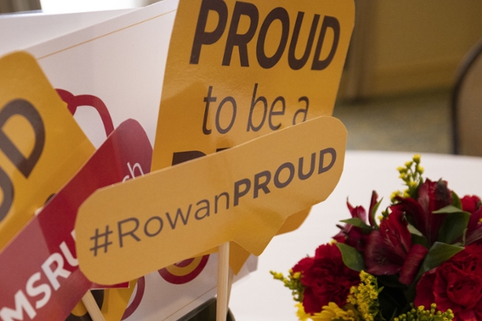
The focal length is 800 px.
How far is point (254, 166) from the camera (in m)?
0.596
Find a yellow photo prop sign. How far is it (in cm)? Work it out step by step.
Location: (208, 202)
Endpoints: (78, 254), (343, 148)
Apparent size = √((343 − 78)² + (254 − 148)²) = 285 px
True size ≈ 20.8 cm
Distance = focal length × true size ÷ apparent size = 800 × 20.8 ÷ 285 = 58.4 cm
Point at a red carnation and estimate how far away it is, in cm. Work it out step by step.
Location: (325, 278)
Endpoints: (316, 313), (334, 244)
Apparent size = √((334 − 316)² + (313 − 244)²) = 71 px
True size ≈ 6.3 cm
Distance = focal length × true size ÷ apparent size = 800 × 6.3 ÷ 71 = 71.0 cm
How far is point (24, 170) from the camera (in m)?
0.546
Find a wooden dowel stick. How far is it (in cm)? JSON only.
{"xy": [221, 301], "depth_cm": 63.9}
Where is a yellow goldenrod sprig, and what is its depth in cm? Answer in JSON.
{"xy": [367, 303], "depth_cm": 67.2}
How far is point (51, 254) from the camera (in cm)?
55.0
